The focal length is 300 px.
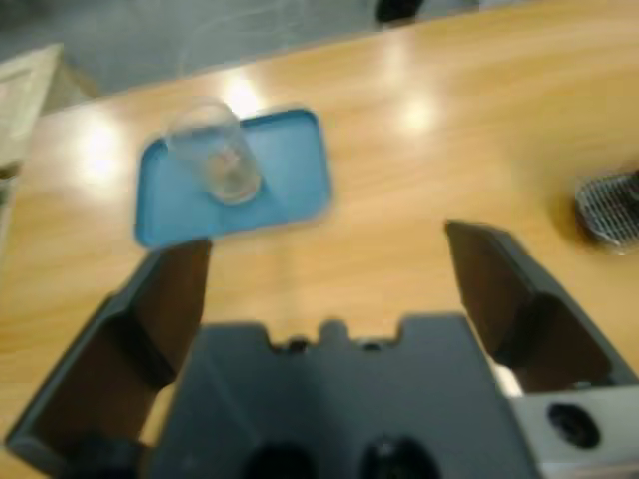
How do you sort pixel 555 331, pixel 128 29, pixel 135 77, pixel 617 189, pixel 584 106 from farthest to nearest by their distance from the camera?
pixel 128 29 → pixel 135 77 → pixel 584 106 → pixel 617 189 → pixel 555 331

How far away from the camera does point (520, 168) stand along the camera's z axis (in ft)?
1.083

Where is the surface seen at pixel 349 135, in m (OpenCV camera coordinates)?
(0.030, -0.156, 0.375)

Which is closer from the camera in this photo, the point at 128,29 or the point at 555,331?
the point at 555,331

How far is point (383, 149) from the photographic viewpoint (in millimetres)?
361

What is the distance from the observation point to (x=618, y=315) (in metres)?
0.267

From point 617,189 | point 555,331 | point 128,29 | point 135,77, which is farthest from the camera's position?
point 128,29

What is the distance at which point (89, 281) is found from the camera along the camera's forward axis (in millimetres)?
346

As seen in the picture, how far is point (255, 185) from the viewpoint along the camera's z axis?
1.146ft

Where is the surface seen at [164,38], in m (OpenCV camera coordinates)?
(-0.970, -1.320, 1.750)

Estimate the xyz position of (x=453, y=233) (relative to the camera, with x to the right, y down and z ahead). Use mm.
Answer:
(48, -10, 112)

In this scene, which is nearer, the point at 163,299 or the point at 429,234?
the point at 163,299

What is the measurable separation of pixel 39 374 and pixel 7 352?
2.30 inches

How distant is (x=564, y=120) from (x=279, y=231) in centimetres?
36.0

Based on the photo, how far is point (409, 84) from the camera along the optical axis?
39.1 cm

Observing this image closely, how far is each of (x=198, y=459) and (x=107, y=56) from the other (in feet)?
8.224

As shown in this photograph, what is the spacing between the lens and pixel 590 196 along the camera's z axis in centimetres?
28.7

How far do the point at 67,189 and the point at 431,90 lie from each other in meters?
0.507

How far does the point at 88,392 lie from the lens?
0.062 meters

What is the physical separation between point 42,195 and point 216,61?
1.575m

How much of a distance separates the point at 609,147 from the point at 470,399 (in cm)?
43.4

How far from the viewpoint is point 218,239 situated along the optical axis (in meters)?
0.345

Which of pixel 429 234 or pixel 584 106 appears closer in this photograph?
pixel 429 234
